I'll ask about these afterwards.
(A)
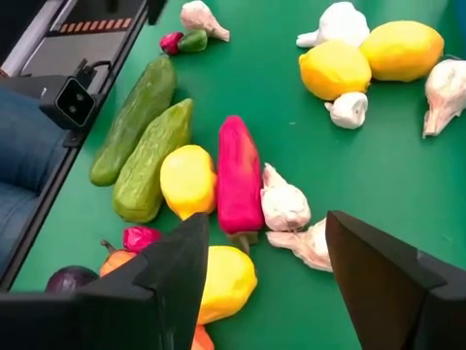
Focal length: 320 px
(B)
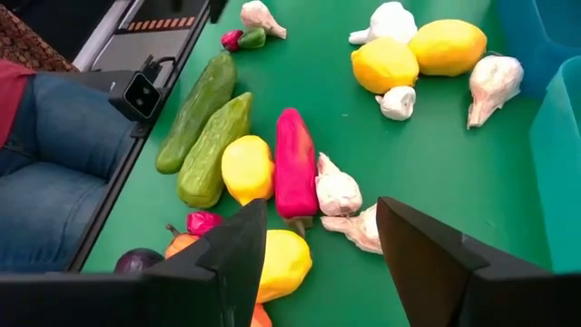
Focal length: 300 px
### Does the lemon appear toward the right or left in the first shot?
right

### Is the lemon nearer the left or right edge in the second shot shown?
right

